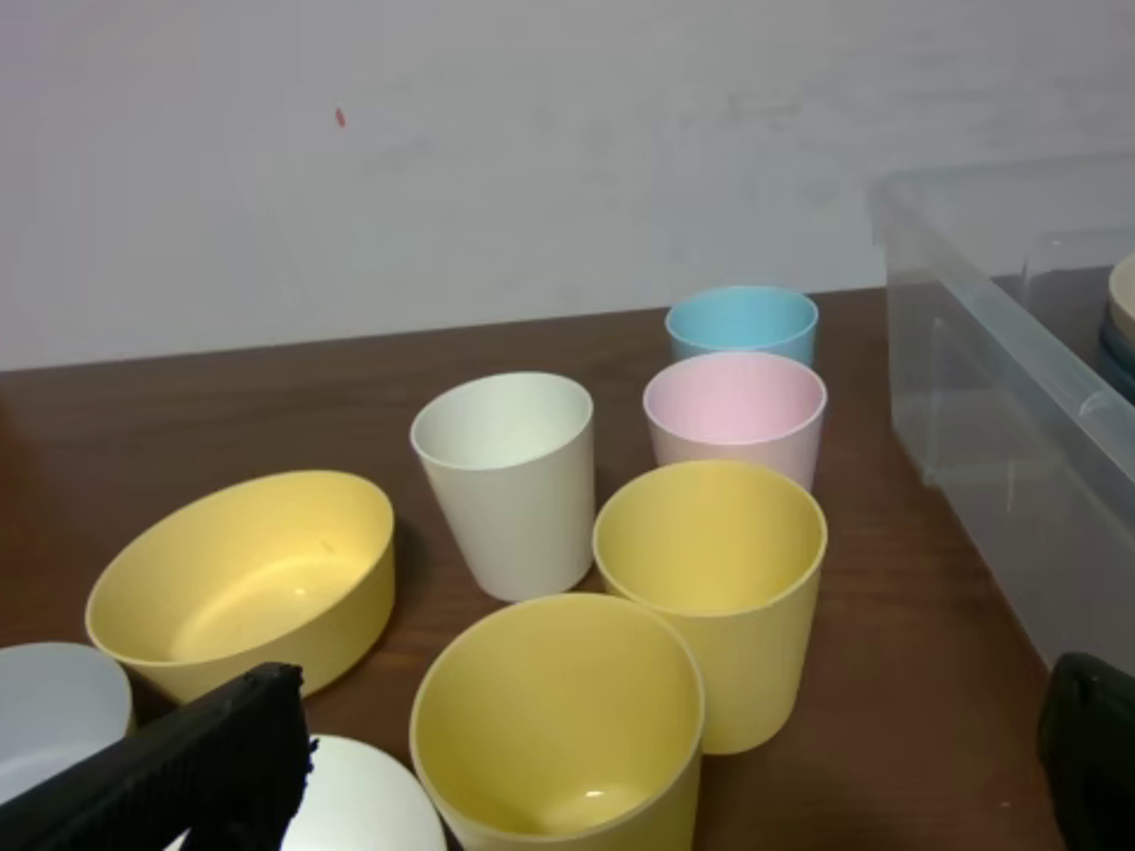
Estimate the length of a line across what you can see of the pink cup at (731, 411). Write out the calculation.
Real size: about 7.7 cm
Edge pixels: (644, 397), (821, 426)
Size in the image = sqrt((821 - 644)^2 + (426 - 397)^2) = 179 px
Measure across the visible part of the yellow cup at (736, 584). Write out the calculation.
Real size: about 9.0 cm
Edge pixels: (667, 466), (797, 688)
Size in the image = sqrt((797 - 667)^2 + (688 - 466)^2) = 257 px
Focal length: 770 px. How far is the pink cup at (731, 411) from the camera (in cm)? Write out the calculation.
Depth = focal length * real size / size in the image = 770 * 7.7 / 179 = 33.1 cm
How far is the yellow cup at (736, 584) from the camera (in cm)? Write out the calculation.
Depth = focal length * real size / size in the image = 770 * 9.0 / 257 = 27.0 cm
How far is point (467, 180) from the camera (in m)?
0.558
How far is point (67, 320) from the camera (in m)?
0.605
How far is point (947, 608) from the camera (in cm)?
32.1
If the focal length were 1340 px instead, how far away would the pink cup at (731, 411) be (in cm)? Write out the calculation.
Depth = focal length * real size / size in the image = 1340 * 7.7 / 179 = 57.6 cm
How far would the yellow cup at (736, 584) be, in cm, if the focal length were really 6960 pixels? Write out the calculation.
Depth = focal length * real size / size in the image = 6960 * 9.0 / 257 = 243.7 cm
